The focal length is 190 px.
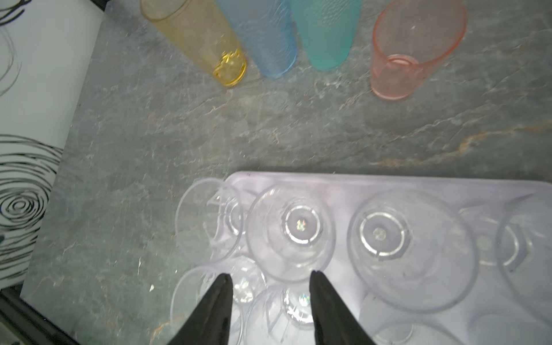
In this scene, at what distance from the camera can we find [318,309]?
80mm

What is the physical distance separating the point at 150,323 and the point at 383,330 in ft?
1.118

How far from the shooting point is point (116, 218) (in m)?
0.375

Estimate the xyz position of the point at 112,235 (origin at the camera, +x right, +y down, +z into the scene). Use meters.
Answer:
(-0.303, 0.115, 0.372)

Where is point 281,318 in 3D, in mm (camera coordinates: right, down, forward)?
(14, 178, 248)

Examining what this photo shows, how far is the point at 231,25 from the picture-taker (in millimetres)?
227

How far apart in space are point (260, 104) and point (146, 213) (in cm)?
27.4

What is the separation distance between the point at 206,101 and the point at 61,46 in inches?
18.86

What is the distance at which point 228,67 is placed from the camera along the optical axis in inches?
11.79

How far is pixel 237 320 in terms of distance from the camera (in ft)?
0.870

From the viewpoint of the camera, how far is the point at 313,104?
0.283 metres

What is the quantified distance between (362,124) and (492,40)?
164mm

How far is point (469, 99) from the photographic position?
0.223 meters

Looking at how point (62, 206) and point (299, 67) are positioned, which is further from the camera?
point (62, 206)

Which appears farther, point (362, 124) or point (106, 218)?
point (106, 218)

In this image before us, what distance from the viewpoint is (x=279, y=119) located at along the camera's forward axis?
0.297 m

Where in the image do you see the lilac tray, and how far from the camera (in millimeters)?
[358,182], 244 millimeters

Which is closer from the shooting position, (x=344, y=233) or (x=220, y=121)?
(x=344, y=233)
